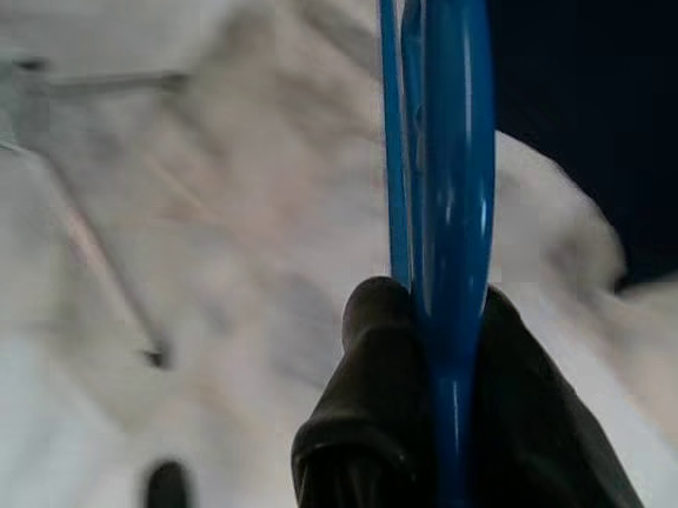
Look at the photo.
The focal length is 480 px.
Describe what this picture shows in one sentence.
A dark gripper holds a shiny blue object above a blurry, pale, mottled surface, with thin metal legs at the left and a dark shape at the upper right.
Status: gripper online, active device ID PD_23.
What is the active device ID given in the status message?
The active device ID is PD_23.
More than 4 cm between the camera and the spot at 499,385? Yes or no?
Yes
how far away is the pale marble floor at 211,218 from the camera in this shot
Give it in centimetres. No need to be exact.
Roughly 77 cm from the viewpoint.
How much distance separates the camera from the spot at 452,478? Give it in centimetres. No need to be exact.
Roughly 6 cm.
Judging from the image, how far is the spot at 452,478 from the pale marble floor at 211,218? Give it in centimetres. No need to be exact.
About 75 cm.
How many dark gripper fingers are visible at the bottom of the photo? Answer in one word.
Two
